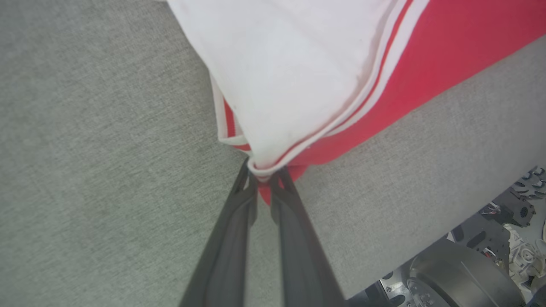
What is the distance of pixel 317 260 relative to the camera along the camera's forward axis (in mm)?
57

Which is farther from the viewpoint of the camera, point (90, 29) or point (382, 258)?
point (382, 258)

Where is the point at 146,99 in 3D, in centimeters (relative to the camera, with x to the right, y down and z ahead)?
(-7.1, -2.6, 11.6)

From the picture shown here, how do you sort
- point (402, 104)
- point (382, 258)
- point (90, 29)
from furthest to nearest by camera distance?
point (382, 258) > point (402, 104) > point (90, 29)

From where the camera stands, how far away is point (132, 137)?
11.6 centimetres

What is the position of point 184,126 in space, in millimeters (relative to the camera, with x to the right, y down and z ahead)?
(-51, -12, 120)

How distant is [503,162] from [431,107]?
0.347ft

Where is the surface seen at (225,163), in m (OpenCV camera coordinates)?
(-0.029, 0.010, 0.126)

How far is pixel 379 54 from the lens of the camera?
0.118 meters

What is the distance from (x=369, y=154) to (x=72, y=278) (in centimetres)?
20.5

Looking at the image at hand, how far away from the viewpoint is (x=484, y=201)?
182 millimetres

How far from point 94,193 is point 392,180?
192mm

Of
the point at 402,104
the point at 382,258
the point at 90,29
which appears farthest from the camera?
the point at 382,258

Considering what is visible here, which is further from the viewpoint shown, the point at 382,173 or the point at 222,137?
the point at 382,173

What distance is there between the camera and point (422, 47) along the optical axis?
0.426 feet

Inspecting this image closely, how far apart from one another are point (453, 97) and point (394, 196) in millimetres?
84

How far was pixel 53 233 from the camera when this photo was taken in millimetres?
115

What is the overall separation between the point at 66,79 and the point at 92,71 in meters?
0.015

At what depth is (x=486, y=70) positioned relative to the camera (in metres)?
0.152

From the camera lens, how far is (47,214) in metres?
0.114

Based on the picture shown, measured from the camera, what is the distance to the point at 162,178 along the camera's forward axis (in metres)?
0.121

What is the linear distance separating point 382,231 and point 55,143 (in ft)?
0.729

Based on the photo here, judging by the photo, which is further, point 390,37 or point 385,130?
point 385,130
